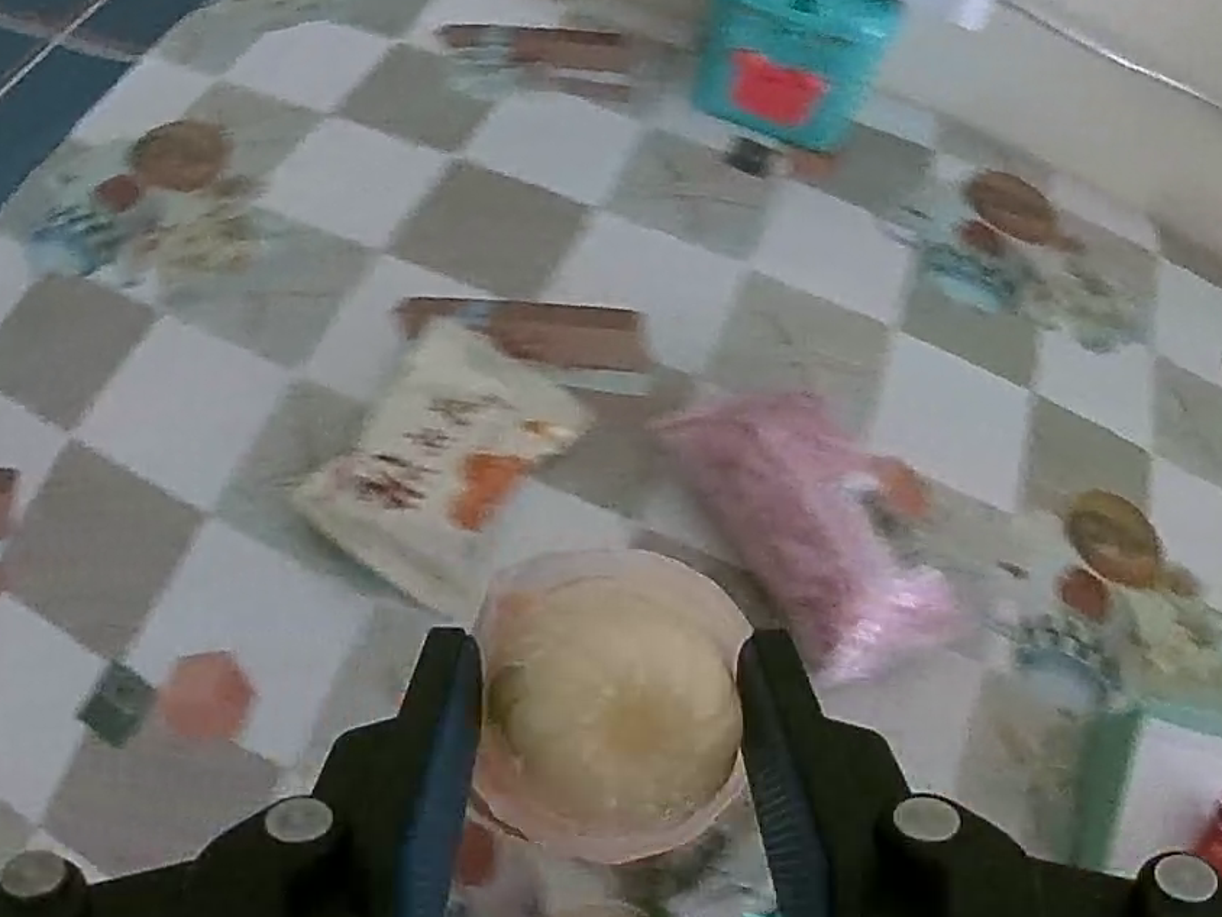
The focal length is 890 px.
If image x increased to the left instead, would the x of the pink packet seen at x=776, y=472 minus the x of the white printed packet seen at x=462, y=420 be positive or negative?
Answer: Negative
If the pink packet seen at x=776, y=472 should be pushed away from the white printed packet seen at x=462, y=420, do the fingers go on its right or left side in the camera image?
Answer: Left
